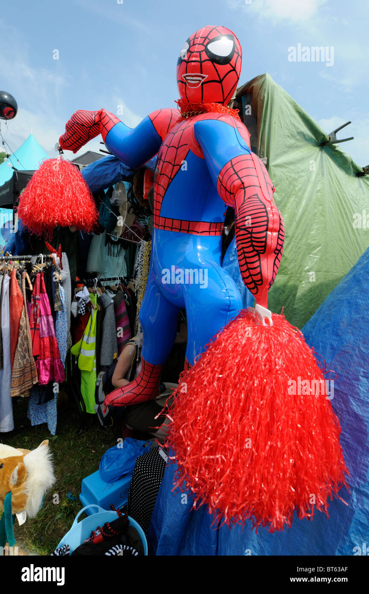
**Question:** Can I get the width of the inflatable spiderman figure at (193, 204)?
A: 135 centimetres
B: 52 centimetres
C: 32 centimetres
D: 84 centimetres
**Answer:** D

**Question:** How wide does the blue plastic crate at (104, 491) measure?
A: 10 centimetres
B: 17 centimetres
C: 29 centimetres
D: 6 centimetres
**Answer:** C

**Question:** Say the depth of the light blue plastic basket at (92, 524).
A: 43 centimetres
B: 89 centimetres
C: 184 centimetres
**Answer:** C

